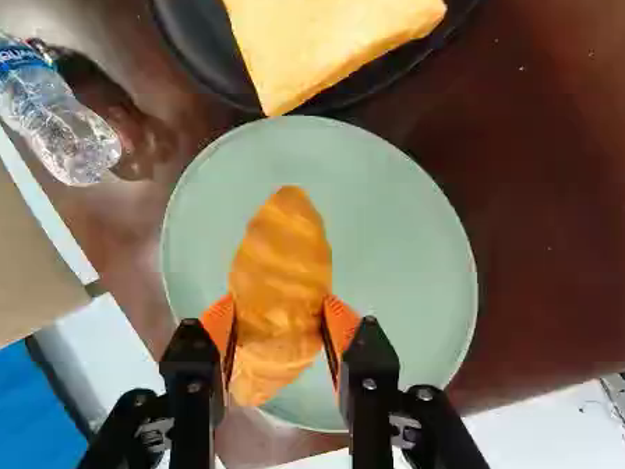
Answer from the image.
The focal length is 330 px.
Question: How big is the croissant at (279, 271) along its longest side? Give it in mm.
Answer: ~109 mm

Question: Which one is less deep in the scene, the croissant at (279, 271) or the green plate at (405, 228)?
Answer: the croissant

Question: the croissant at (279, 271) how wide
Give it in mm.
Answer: ~52 mm

